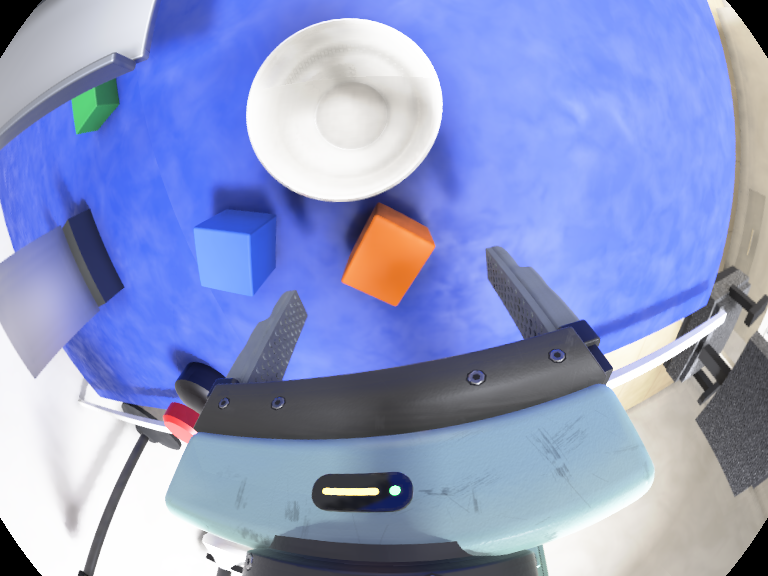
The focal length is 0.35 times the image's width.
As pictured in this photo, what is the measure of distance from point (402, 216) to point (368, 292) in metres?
0.06

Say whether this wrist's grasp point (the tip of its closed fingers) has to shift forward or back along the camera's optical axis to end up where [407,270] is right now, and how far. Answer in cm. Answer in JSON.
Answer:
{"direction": "forward", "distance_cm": 2.8}

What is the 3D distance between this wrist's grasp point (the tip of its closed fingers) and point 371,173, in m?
0.07

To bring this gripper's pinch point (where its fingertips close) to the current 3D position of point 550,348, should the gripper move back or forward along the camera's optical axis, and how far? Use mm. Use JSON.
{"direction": "back", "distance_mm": 97}

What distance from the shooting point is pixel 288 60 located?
110mm

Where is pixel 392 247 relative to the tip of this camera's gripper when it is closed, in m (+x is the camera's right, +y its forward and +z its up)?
(0.002, 0.020, 0.024)

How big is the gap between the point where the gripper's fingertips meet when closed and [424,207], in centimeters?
7.9

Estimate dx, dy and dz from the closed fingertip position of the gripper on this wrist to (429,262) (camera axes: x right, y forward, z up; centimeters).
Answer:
(3.4, 6.9, 1.9)

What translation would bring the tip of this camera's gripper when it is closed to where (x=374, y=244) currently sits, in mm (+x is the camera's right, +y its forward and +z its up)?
(-10, 20, 26)

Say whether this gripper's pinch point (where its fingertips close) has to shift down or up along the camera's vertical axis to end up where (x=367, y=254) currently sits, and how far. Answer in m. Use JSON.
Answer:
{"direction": "up", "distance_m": 0.020}

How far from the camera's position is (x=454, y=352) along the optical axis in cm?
27.2

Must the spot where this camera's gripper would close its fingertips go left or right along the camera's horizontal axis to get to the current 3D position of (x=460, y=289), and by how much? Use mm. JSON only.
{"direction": "right", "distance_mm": 64}

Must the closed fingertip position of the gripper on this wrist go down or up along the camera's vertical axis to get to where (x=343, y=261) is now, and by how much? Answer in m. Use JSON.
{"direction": "up", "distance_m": 0.020}

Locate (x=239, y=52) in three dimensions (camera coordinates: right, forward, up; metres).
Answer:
(-0.113, 0.131, 0.184)

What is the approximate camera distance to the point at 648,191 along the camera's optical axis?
0.17 metres

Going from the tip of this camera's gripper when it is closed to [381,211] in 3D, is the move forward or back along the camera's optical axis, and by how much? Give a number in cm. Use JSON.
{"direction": "forward", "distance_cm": 2.2}

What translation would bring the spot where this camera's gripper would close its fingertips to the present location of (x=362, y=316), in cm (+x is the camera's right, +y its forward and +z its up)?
(-2.4, 9.8, -2.9)

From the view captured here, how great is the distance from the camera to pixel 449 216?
201 millimetres

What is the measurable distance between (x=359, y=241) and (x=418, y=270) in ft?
0.15
